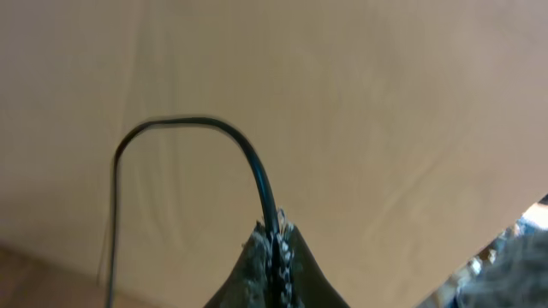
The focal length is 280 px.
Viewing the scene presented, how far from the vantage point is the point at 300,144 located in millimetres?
265

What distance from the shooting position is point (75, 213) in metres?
0.35

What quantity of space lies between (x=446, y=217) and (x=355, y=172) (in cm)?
11.0

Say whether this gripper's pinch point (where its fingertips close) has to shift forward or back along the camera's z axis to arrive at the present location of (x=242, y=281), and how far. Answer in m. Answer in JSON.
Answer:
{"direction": "back", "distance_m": 0.031}

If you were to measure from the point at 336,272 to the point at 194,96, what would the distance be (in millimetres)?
264

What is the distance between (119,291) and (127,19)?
0.39 m

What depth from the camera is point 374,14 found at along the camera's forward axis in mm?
206

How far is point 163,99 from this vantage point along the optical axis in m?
0.26

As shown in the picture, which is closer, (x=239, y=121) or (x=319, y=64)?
(x=319, y=64)

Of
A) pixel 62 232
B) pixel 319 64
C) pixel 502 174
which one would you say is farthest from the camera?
pixel 62 232

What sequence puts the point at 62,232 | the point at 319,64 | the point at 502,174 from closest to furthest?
the point at 319,64 → the point at 502,174 → the point at 62,232

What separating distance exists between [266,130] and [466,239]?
0.24 m

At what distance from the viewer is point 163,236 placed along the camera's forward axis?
0.35 m

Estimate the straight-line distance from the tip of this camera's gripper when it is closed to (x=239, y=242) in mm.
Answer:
257

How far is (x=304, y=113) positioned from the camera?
0.25 m

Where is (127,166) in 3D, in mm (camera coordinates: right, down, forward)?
(-159, 15, 304)

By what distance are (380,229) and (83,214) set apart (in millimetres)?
361

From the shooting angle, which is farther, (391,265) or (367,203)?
(391,265)

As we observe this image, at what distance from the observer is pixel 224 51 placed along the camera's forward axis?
0.766ft

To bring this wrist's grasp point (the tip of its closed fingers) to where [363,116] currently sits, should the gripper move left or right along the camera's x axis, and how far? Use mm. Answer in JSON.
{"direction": "right", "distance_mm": 81}

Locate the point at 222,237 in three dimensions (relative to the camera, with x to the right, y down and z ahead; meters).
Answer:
(-0.060, 0.103, 0.338)

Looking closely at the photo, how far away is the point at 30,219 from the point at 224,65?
350 mm

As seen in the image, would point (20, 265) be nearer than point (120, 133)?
No

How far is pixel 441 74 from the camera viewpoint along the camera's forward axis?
220 mm

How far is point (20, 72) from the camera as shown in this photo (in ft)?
0.87

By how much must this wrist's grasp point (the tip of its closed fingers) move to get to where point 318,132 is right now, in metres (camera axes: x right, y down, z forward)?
(0.043, -0.054, 0.162)

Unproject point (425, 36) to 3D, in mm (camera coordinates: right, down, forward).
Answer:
(117, -88, 209)
